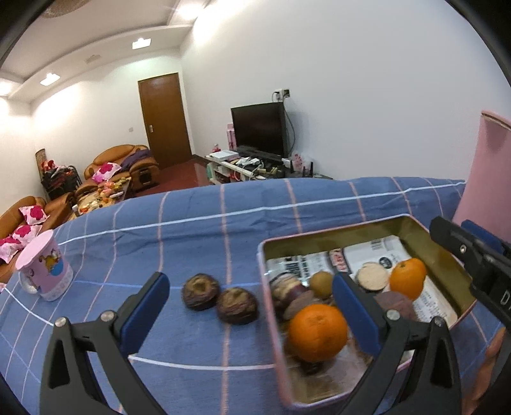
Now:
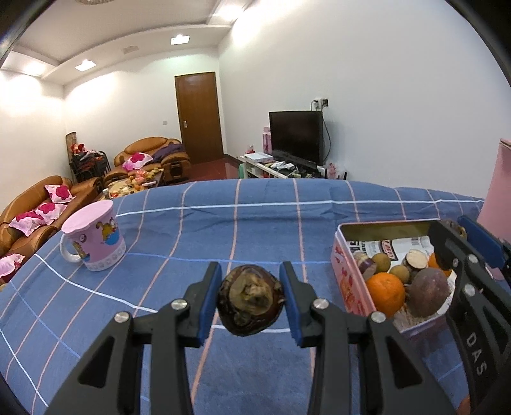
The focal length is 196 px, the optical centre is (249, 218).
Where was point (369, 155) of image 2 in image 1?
[335, 142]
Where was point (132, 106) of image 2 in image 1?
[97, 116]
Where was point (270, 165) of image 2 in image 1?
[235, 162]
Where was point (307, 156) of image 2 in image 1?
[271, 149]
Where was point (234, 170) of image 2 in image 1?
[203, 170]
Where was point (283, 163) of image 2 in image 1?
[248, 159]
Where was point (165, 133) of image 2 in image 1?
[132, 140]
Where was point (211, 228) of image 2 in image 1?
[140, 250]
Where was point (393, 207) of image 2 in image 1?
[346, 206]
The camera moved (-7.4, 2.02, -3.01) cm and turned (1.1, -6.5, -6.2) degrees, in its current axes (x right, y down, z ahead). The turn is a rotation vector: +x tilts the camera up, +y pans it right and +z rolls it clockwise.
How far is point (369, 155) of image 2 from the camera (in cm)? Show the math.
Same point in image 1: (335, 142)
Lens distortion: too large to triangulate
Depth by eye ≈ 111.8 cm
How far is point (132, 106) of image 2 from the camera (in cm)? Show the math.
Same point in image 1: (97, 116)
Lens distortion: too large to triangulate
Depth by eye ≈ 301.9 cm
